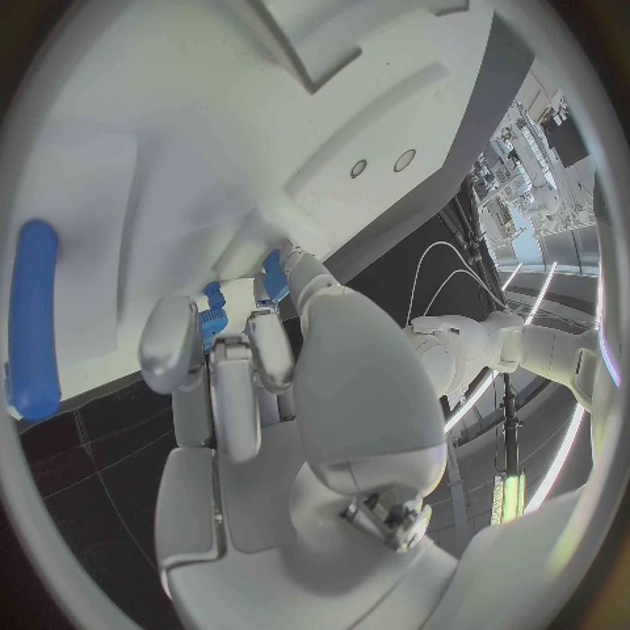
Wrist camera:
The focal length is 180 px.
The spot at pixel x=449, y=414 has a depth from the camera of 90.7 centimeters.
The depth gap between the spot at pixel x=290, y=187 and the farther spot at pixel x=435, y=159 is 4.4 centimeters.
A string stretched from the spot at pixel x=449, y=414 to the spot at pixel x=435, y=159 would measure 131.5 centimeters.
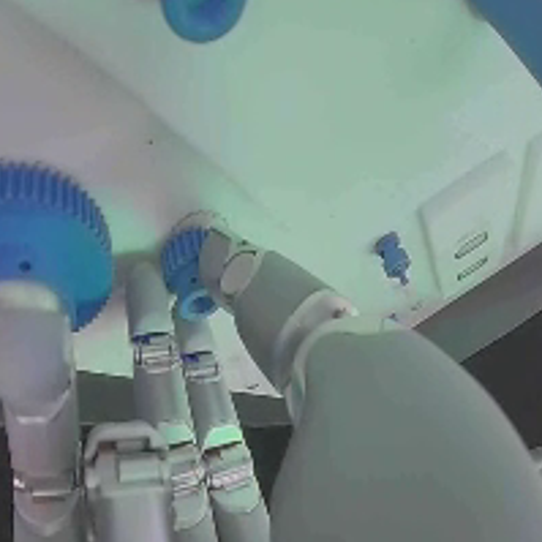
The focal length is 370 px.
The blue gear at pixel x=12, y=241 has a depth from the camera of 8.5 centimeters.
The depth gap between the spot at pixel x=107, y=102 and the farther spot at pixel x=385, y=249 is 9.8 centimeters.
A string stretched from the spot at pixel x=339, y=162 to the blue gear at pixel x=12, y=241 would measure 10.0 centimeters.
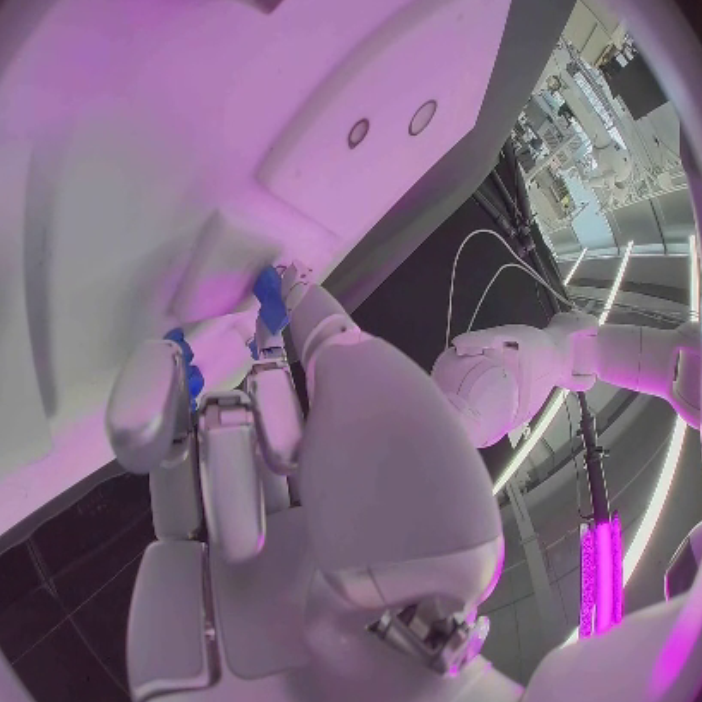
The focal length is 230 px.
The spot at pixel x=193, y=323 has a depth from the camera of 11.6 centimeters.
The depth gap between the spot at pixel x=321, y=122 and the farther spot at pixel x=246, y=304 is 7.0 centimeters.
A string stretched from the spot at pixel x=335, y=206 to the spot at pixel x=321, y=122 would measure 5.8 centimeters.
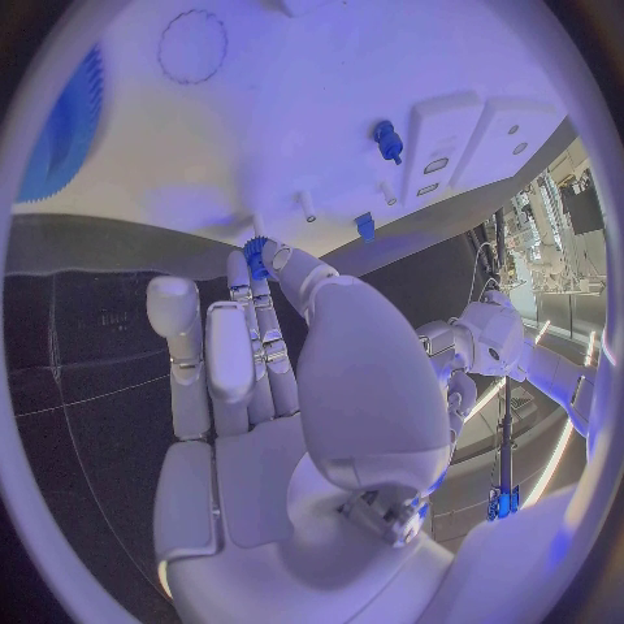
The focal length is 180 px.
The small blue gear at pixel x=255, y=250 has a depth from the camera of 12.2 centimeters.
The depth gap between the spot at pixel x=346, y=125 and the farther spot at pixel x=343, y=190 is 5.8 centimeters.
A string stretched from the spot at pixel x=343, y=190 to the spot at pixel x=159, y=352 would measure 67.5 centimeters.
